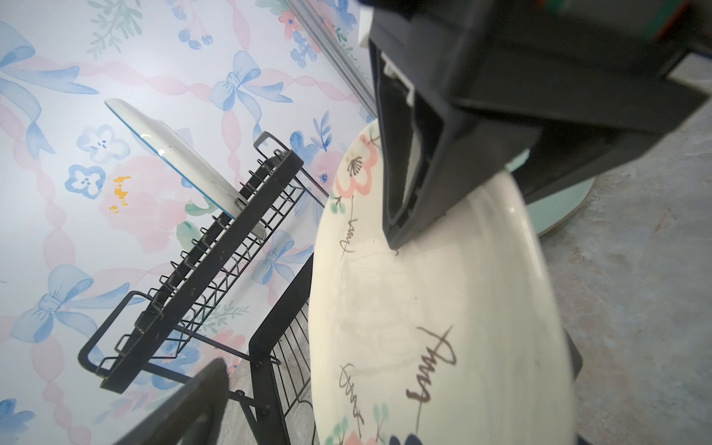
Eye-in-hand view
Lining the jaws up with the plate located at (161, 139) requires a translation of 159 millimeters to the left and 55 millimeters up.
Measured from the camera, the plate located at (161, 139) is 214 millimeters away.
